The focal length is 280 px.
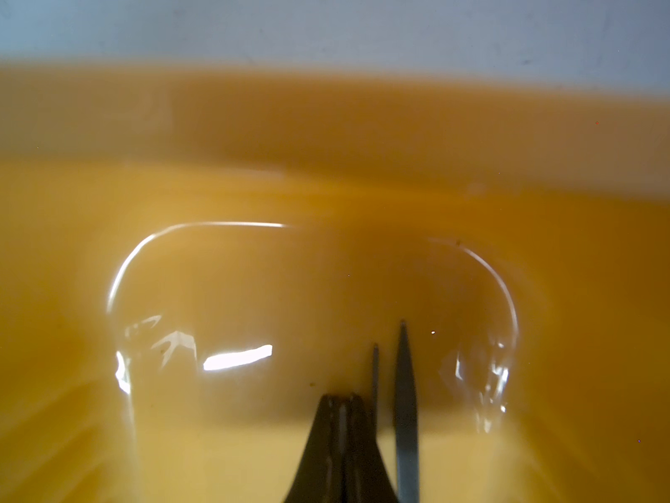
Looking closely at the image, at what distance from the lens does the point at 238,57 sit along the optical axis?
7.7 cm

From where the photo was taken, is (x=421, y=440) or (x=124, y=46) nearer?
(x=124, y=46)

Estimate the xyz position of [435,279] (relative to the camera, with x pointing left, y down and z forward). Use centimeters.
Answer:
(-3.2, 0.8, 8.9)

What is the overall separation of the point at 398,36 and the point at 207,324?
9.8 centimetres

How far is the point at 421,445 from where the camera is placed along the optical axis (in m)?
0.103

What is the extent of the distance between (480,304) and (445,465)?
0.059 meters

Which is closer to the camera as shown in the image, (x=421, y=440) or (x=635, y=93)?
(x=635, y=93)

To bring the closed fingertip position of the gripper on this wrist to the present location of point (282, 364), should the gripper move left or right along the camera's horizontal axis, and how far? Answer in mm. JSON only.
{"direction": "left", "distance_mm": 18}

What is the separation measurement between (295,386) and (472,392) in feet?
0.204

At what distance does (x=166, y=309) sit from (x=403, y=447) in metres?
0.093

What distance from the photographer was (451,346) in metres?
0.095

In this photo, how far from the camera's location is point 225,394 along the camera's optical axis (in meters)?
0.100

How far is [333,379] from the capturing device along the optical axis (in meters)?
0.098

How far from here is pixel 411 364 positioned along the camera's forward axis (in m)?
0.096

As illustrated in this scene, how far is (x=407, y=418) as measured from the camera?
0.326 feet

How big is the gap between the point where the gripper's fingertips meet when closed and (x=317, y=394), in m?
0.008

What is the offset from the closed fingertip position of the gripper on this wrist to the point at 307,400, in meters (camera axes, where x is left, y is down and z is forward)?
(0.010, -0.002, 0.004)

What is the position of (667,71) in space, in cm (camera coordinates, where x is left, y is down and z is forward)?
(-8.8, -4.5, 7.5)

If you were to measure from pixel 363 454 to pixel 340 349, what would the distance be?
0.102ft

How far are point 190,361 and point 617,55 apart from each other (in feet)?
0.496

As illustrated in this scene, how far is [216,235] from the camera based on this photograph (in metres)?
0.085

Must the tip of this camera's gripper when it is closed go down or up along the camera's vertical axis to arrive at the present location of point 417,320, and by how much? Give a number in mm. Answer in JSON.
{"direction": "up", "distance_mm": 29}

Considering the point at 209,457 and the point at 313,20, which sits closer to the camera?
the point at 313,20

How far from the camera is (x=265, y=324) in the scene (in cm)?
9.3

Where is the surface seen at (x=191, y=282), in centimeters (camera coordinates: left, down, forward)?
(4.5, 0.9, 8.9)
